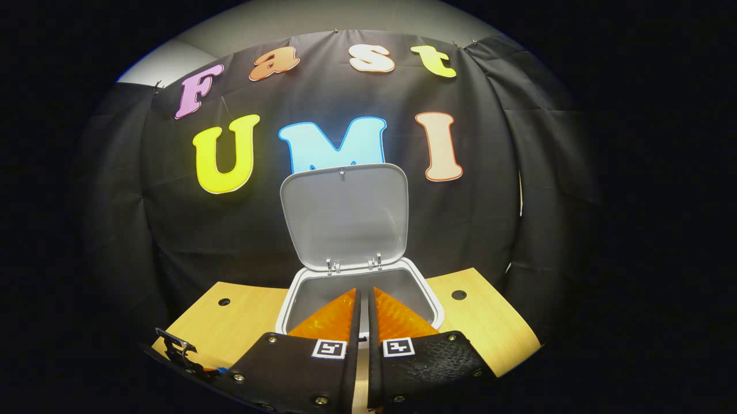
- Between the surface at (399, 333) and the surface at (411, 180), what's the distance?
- about 56.7 cm
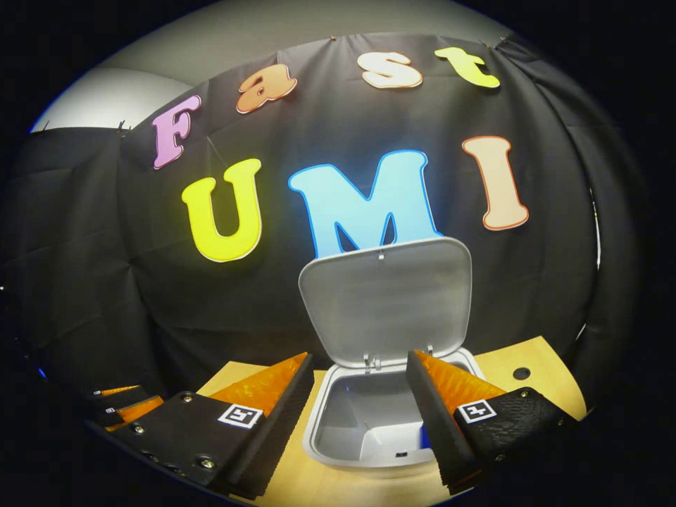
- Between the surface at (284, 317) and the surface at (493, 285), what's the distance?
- about 59.6 cm
